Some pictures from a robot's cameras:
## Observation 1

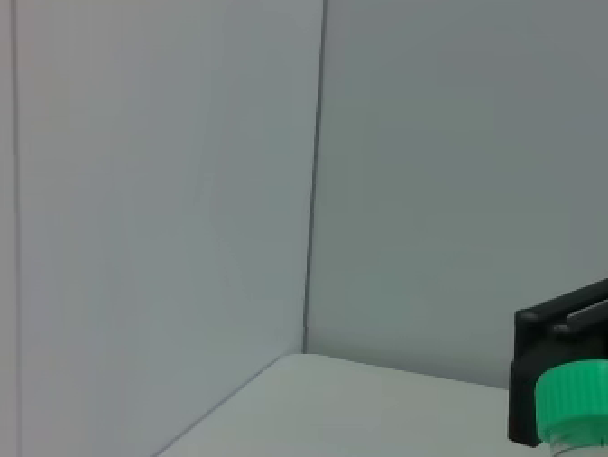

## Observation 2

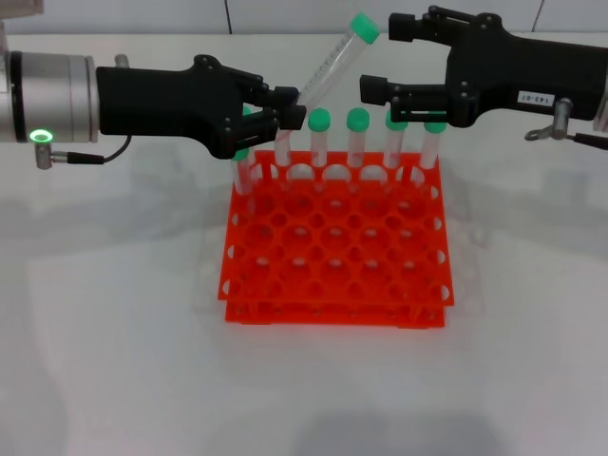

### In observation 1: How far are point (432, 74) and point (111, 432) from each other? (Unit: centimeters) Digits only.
36.5

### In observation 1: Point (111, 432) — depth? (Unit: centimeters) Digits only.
62.7

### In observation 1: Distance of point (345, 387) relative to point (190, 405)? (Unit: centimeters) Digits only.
15.4

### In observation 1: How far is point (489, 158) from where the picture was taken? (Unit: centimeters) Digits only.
82.2

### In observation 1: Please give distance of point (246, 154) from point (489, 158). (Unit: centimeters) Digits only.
19.7

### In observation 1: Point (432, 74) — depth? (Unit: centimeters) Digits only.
82.3

